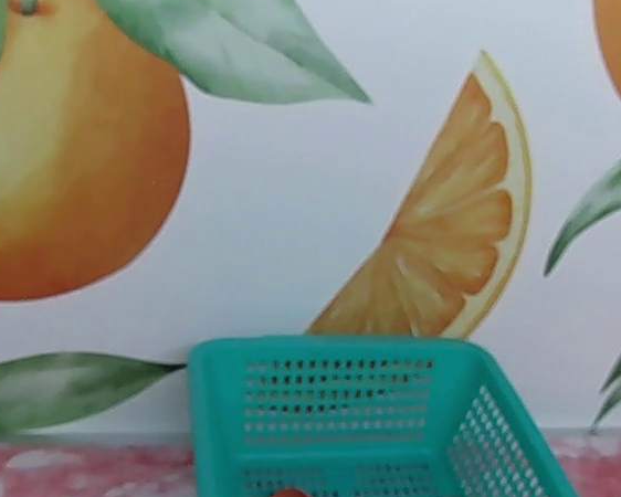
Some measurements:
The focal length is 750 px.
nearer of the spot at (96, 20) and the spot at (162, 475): the spot at (96, 20)
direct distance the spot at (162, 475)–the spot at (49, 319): 0.17 m
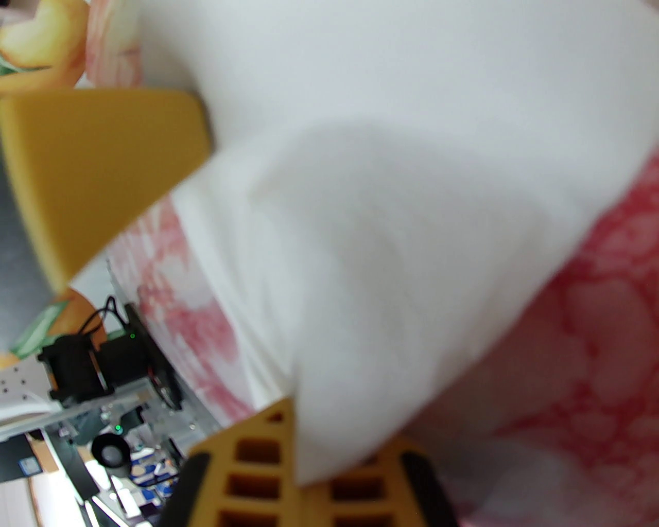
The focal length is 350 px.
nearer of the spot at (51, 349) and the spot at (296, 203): the spot at (296, 203)
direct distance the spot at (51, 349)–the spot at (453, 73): 0.43 m
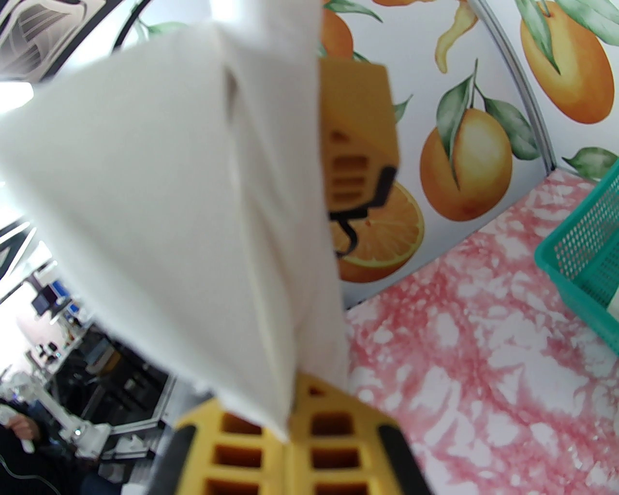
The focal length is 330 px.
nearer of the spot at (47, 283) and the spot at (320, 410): the spot at (320, 410)
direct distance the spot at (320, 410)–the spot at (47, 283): 4.21 m
